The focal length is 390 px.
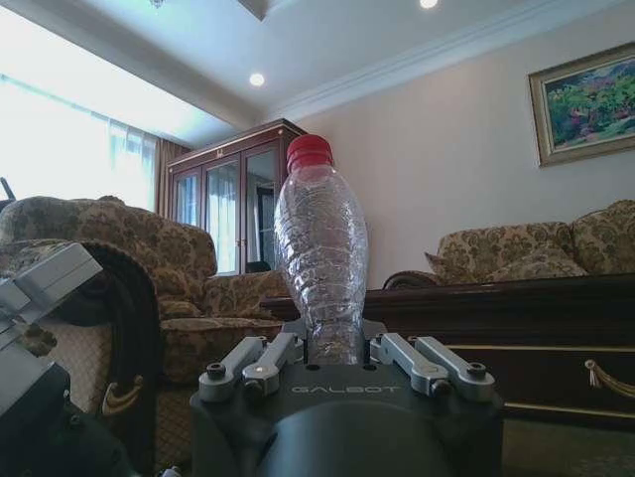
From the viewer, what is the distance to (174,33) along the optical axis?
2.84 metres

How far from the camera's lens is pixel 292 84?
3.54 metres

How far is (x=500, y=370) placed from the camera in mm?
636

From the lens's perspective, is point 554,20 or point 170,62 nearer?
point 554,20

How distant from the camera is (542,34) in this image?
2592mm

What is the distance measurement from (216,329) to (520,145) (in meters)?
2.35

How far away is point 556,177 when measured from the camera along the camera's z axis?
2432 millimetres

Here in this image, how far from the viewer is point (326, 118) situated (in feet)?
11.57

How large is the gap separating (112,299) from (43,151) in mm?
2934

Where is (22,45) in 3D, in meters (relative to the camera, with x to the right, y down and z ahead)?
(-1.971, -1.334, 2.621)

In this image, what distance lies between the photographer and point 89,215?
1597mm

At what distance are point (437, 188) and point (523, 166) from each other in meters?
0.58

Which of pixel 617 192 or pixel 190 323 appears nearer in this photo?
pixel 190 323

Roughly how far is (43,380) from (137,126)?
13.586 feet

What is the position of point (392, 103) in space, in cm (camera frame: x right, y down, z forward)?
(65.6, -112.3, 316.3)

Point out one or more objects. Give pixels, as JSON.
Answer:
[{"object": "bottle", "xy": [320, 258]}]

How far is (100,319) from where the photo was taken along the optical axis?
38.97 inches

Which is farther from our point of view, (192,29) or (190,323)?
(192,29)
